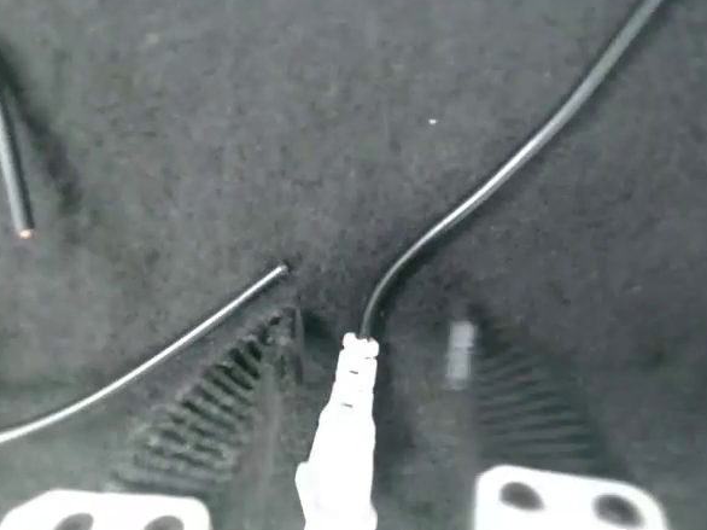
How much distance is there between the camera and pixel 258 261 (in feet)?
0.380

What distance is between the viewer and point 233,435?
0.091 meters

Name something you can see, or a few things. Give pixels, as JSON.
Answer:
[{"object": "white plug", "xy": [345, 446]}]

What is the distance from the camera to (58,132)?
0.362 ft

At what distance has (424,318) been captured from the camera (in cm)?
11.8

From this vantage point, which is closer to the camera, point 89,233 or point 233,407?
point 233,407

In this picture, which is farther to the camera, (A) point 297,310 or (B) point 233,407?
(A) point 297,310

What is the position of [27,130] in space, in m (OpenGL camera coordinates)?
(-0.066, 0.027, -0.111)

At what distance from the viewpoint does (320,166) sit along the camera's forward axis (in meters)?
0.110

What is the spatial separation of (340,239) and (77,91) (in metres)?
0.060

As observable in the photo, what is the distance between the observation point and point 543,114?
0.105 meters

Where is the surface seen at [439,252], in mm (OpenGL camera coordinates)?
(18, 3, -114)

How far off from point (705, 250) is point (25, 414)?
153 millimetres

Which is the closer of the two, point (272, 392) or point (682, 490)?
point (272, 392)

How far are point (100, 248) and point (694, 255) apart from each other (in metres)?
0.123

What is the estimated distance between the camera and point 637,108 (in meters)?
0.104

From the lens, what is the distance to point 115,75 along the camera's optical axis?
0.350ft

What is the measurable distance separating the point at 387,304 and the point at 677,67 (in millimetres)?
72
